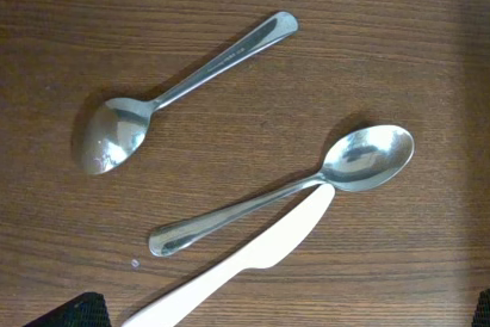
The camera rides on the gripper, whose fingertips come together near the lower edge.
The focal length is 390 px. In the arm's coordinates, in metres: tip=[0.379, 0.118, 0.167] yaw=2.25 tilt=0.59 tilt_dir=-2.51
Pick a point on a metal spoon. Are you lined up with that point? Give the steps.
Metal spoon: at (371, 154)
Going straight down, the gripper lands at: (284, 258)
Offset right in the image ≈ 0.061 m
Offset up in the image ≈ 0.074 m
Image right, in the arm's axes = (cos(yaw), sin(yaw)) = (cos(2.25), sin(2.25)) = (-0.628, 0.778)
Image up, in the arm's axes = (-sin(yaw), cos(yaw)) = (-0.778, -0.628)
Move = offset right × image right + offset up × image up = 0.061 × (-0.628, 0.778) + 0.074 × (-0.778, -0.628) = (-0.096, 0.001) m
Goal = tip + move = (0.379, 0.118) + (-0.096, 0.001) = (0.283, 0.119) m
Length of the move = √((-0.096)² + 0.001²) = 0.096 m
Lined up (within 0.02 m)? 0.096 ≥ 0.02, so no
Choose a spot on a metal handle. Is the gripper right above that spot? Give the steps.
Metal handle: at (278, 26)
Going straight down, the gripper lands at: (284, 258)
Offset right in the image ≈ -0.007 m
Offset up in the image ≈ 0.169 m
Image right, in the arm's axes = (cos(yaw), sin(yaw)) = (cos(2.25), sin(2.25)) = (-0.628, 0.778)
Image up, in the arm's axes = (-sin(yaw), cos(yaw)) = (-0.778, -0.628)
Move = offset right × image right + offset up × image up = -0.007 × (-0.628, 0.778) + 0.169 × (-0.778, -0.628) = (-0.127, -0.112) m
Goal = tip + move = (0.379, 0.118) + (-0.127, -0.112) = (0.252, 0.006) m
Length of the move = √((-0.127)² + (-0.112)²) = 0.169 m
Lined up (within 0.02 m)? 0.169 ≥ 0.02, so no
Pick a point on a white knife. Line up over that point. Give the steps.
White knife: at (152, 322)
Going straight down, the gripper lands at: (284, 258)
Offset right in the image ≈ -0.089 m
Offset up in the image ≈ -0.043 m
Image right, in the arm's axes = (cos(yaw), sin(yaw)) = (cos(2.25), sin(2.25)) = (-0.628, 0.778)
Image up, in the arm's axes = (-sin(yaw), cos(yaw)) = (-0.778, -0.628)
Move = offset right × image right + offset up × image up = -0.089 × (-0.628, 0.778) + (-0.043) × (-0.778, -0.628) = (0.089, -0.042) m
Goal = tip + move = (0.379, 0.118) + (0.089, -0.042) = (0.468, 0.076) m
Length of the move = √(0.089² + (-0.042)²) = 0.098 m
Lined up to begin with (within 0.02 m)? 0.098 ≥ 0.02, so no
